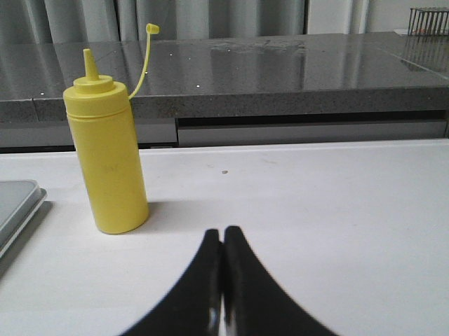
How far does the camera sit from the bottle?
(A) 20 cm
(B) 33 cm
(B)
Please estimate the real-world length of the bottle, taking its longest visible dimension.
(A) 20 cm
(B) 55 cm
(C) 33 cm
(A)
